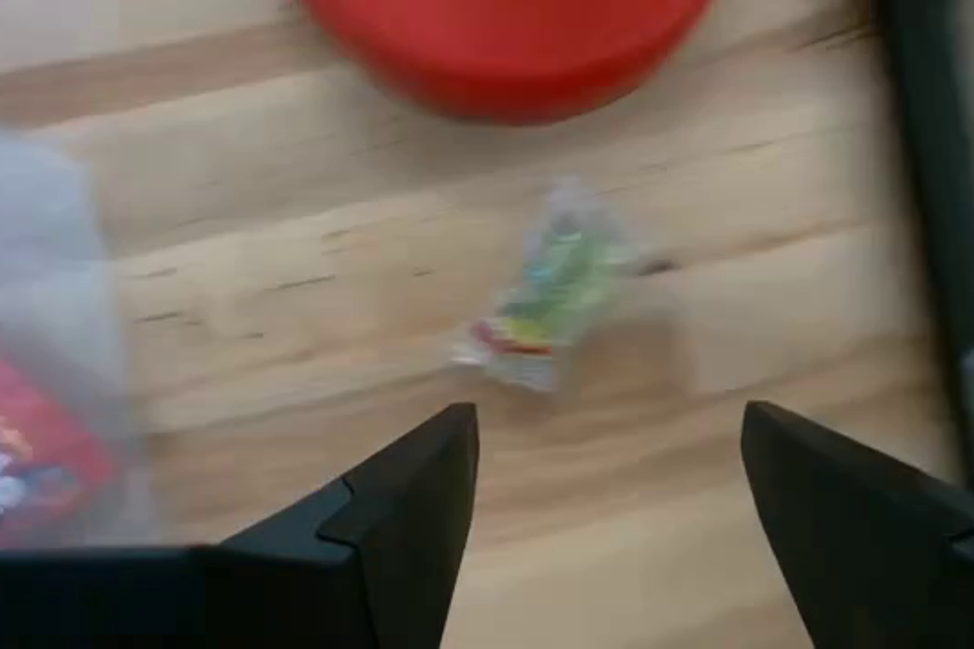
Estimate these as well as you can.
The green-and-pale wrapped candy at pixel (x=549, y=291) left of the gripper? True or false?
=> true
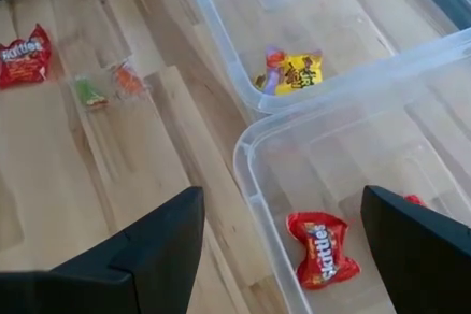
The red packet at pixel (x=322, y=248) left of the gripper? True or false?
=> false
